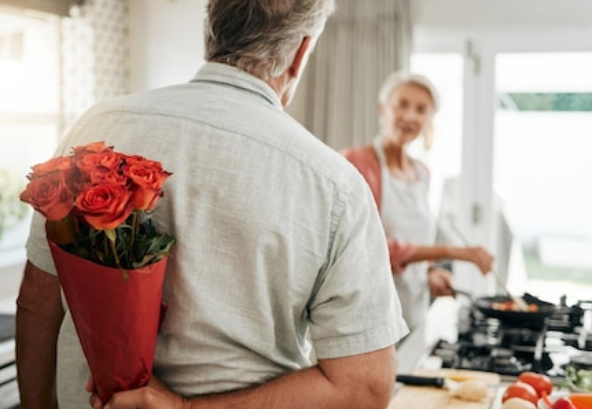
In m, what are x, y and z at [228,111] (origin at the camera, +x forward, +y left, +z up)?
(1.31, 0.10, 0.14)

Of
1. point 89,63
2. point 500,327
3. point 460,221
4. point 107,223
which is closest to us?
point 107,223

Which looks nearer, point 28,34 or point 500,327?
point 500,327

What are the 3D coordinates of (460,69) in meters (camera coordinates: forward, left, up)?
(4.79, -0.90, 0.74)

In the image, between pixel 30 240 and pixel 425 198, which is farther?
pixel 425 198

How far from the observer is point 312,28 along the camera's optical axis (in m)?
1.39

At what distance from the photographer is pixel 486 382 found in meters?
2.14

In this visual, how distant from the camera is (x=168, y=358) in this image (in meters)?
1.33

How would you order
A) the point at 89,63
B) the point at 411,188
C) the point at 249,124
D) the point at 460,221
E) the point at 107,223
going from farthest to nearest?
the point at 460,221
the point at 89,63
the point at 411,188
the point at 249,124
the point at 107,223

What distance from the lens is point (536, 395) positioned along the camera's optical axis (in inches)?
75.3

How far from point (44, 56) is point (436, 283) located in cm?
207

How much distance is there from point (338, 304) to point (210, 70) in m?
0.42

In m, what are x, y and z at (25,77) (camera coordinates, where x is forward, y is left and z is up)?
(3.84, 1.21, 0.57)

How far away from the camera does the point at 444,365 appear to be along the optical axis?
2.33 metres

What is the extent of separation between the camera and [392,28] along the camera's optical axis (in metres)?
4.65

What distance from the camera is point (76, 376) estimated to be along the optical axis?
1.39 meters

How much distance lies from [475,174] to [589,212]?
24.5 inches

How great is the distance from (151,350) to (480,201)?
150 inches

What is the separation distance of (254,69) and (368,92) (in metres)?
3.38

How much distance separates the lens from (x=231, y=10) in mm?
1351

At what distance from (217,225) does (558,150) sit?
375 centimetres

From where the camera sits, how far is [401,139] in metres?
3.36
